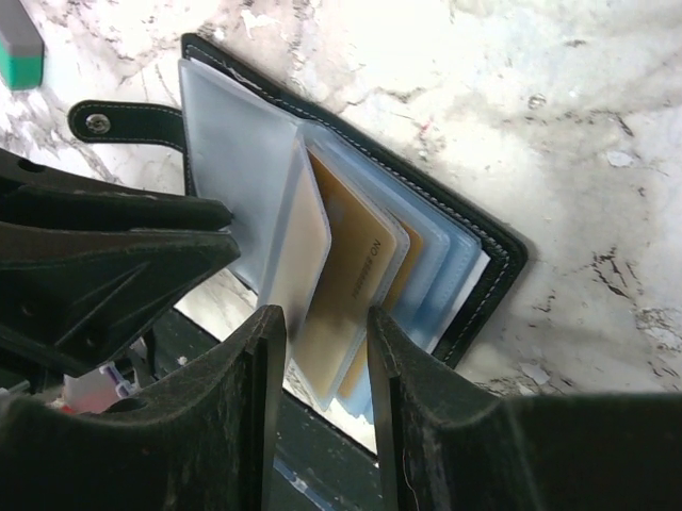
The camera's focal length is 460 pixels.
Euclidean distance the surface at (265, 351) to the surface at (101, 168)	27 centimetres
the surface at (297, 203) z-depth	16 centimetres
measured depth of the surface at (265, 351)	11 centimetres
the surface at (283, 42) z-depth	16 centimetres
farther of the surface at (582, 160) and the surface at (458, 235)	the surface at (458, 235)
